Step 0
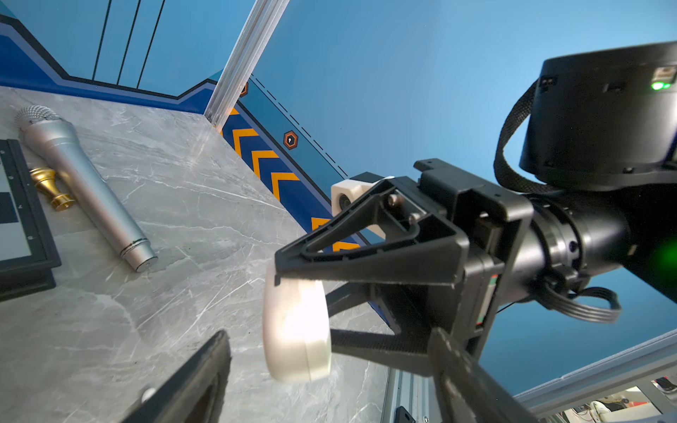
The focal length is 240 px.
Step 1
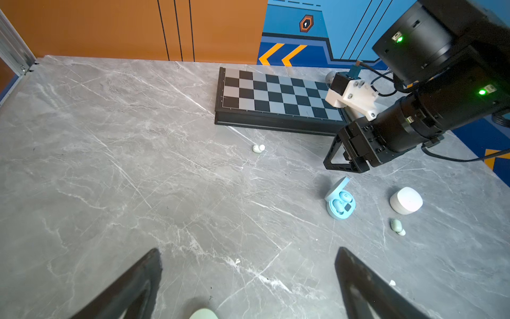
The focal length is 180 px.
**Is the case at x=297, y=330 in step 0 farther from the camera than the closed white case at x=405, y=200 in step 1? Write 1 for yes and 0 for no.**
0

